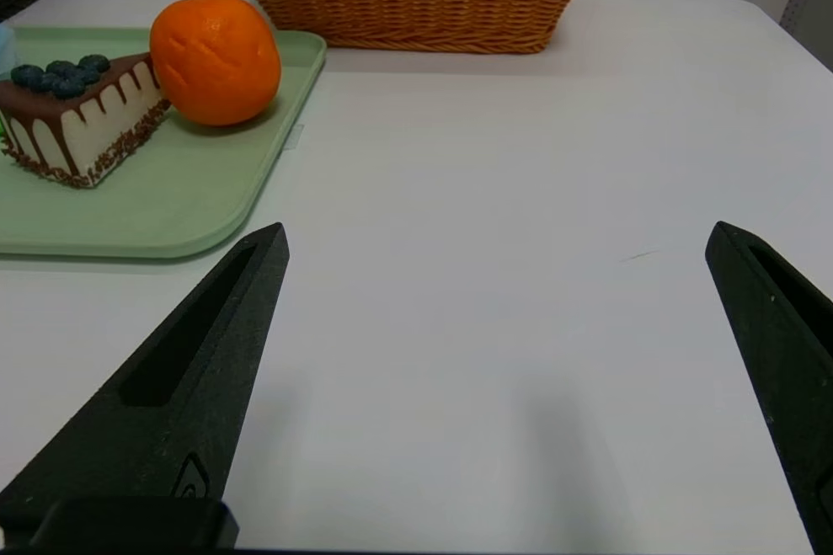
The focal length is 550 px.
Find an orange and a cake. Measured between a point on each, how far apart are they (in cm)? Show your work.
Orange: at (210, 40), depth ≈ 30.1 cm
Cake: at (82, 109), depth ≈ 28.5 cm
Difference across the image ≈ 7.4 cm
Depth difference = 30.1 − 28.5 = 1.6 cm
Distance = √(difference across the image² + depth difference²) = √(7.4² + 1.6²) = 7.6 cm
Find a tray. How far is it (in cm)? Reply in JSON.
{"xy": [168, 204], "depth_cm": 29.0}
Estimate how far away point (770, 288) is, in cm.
9.4
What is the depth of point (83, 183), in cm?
29.6
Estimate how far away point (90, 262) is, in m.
0.259
